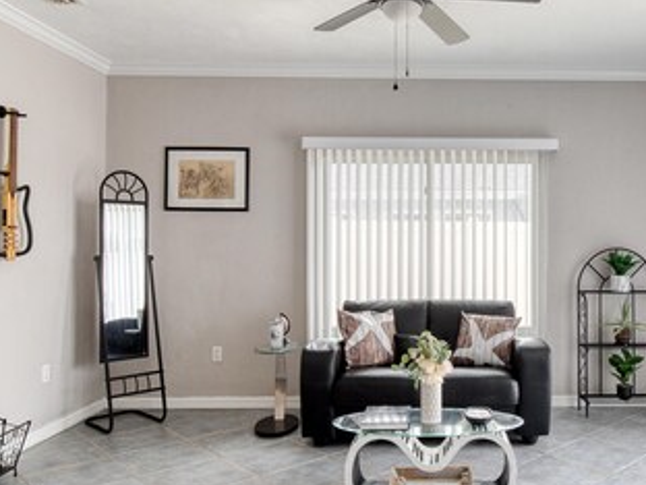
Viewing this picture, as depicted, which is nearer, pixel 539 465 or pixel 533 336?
pixel 539 465

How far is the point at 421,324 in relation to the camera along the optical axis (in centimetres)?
446

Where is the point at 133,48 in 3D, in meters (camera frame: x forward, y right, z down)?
(4.68, -1.29, -1.40)

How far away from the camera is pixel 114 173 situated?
16.1ft

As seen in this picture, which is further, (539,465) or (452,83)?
(452,83)

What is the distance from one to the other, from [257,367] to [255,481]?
1583mm

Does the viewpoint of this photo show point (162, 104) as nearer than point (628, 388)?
No

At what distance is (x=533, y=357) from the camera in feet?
12.3

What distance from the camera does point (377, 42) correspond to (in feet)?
13.5

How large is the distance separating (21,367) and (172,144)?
1.90 m

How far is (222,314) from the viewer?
16.5 feet

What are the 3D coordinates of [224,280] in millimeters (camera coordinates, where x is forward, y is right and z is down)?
(5023, -723, 304)

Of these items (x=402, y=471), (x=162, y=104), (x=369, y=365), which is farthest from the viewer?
(x=162, y=104)

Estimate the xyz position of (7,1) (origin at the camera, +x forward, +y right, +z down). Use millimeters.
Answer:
(3941, -1758, -1407)

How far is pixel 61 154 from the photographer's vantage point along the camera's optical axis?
182 inches

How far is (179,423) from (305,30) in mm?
2946

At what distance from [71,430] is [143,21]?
9.30 ft

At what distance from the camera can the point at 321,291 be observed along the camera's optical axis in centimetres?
483

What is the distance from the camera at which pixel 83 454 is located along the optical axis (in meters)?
4.10

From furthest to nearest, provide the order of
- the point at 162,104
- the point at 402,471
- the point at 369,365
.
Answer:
the point at 162,104, the point at 369,365, the point at 402,471

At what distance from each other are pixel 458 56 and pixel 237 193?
2061mm

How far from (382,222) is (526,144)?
1.32 meters

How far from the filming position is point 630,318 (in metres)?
4.31
